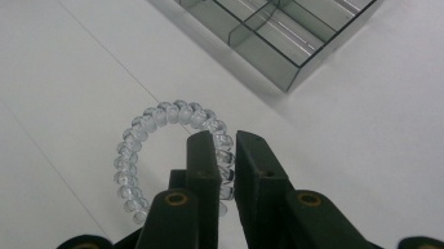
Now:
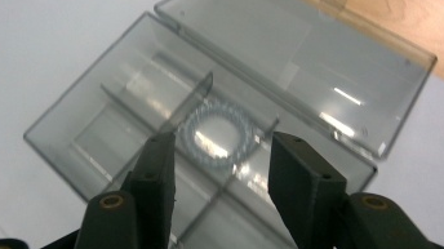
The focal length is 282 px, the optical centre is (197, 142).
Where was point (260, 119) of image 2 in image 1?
out of view
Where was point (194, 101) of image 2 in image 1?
out of view
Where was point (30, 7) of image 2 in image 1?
out of view
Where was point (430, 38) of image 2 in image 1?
out of view
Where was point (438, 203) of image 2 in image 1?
[439, 42]
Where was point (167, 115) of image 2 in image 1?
out of view
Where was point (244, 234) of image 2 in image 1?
[289, 46]
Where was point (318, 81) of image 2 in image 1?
out of view
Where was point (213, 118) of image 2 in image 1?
out of view
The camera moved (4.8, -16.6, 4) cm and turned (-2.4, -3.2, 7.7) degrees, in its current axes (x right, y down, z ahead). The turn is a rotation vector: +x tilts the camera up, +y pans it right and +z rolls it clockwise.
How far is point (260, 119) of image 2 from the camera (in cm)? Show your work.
Same point in image 1: out of view, so can't triangulate
Depth: about 21.3 cm
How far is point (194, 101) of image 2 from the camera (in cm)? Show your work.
Same point in image 1: out of view, so can't triangulate
Depth: about 22.0 cm
